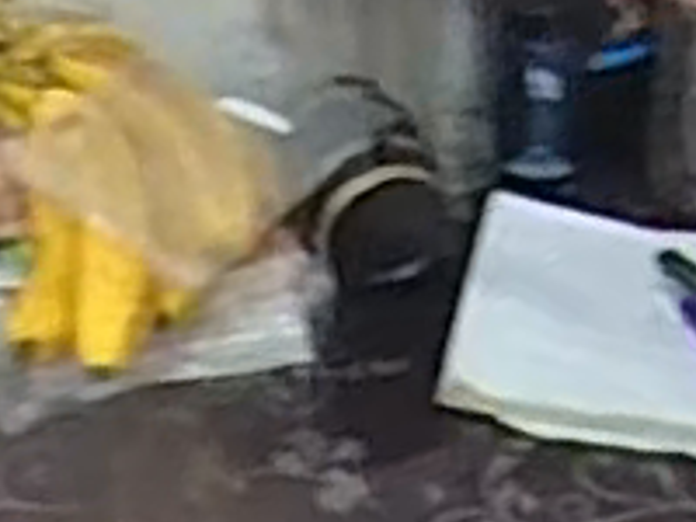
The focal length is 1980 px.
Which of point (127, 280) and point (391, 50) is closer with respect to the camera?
point (127, 280)

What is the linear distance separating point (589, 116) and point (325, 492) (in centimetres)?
28.9

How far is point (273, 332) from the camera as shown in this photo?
935 millimetres

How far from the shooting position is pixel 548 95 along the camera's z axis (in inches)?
38.96

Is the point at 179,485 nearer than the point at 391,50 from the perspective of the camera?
Yes

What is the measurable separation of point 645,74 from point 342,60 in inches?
6.13

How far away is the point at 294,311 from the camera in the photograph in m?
0.938

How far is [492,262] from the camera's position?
964 millimetres

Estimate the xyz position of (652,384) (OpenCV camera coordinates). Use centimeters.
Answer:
(14.0, 5.7, 90.9)

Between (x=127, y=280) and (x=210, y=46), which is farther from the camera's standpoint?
(x=210, y=46)

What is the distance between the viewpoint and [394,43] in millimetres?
999

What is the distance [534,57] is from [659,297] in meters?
0.142

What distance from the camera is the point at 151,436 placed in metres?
0.908

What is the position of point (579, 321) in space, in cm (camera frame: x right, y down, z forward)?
(11.0, 2.9, 93.9)

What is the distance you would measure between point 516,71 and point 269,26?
13.2 centimetres

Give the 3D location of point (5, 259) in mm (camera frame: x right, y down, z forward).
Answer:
(-165, -1, 955)

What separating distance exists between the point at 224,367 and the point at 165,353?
29 mm

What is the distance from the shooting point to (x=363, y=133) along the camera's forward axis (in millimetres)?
926

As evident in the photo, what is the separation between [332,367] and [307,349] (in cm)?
1.4

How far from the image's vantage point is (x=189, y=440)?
0.903 meters

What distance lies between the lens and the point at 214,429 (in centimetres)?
90.9
